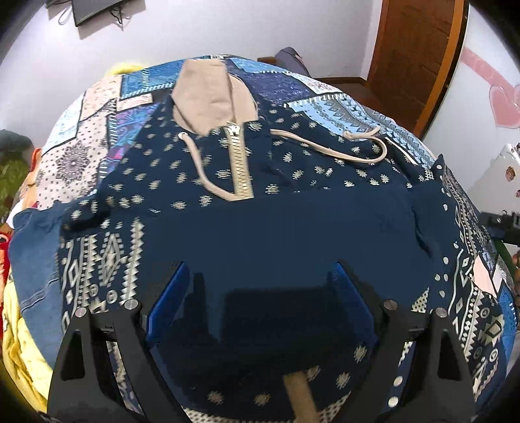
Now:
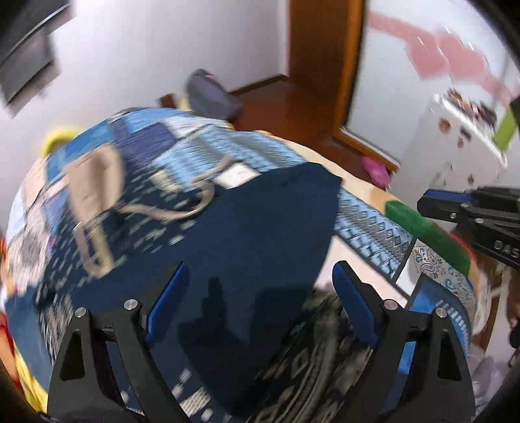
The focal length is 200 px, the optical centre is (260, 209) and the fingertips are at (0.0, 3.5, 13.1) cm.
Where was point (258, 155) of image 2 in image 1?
[401, 138]
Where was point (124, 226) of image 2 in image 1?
[274, 151]
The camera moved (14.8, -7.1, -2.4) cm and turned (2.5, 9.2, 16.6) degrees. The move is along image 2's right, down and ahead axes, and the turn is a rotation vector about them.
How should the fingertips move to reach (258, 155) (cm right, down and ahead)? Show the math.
Match in image 1: (401, 138)
Lens distortion: too large to triangulate
Depth by eye ≈ 30.7 cm
Right of the camera ≈ -0.3 cm
Down from the camera ≈ -8.5 cm
From the fingertips = (right, down, depth) - fingertips = (-0.3, -8.5, 30.7) - (0.0, 3.5, 13.1) = (-0.3, -12.0, 17.6) cm
Would the fingertips close on that exact spot? no
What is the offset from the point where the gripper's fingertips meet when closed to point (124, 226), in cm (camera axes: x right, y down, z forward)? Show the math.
Match in image 1: (274, 151)
Lens distortion: too large to triangulate
Depth by eye ≈ 22.4 cm
Right of the camera ≈ -18.4 cm
Down from the camera ≈ 2.4 cm
From the fingertips = (right, down, depth) - fingertips = (-18.4, 2.4, 22.4) - (0.0, 3.5, 13.1) = (-18.4, -1.1, 9.3) cm
Would the fingertips close on that exact spot? no
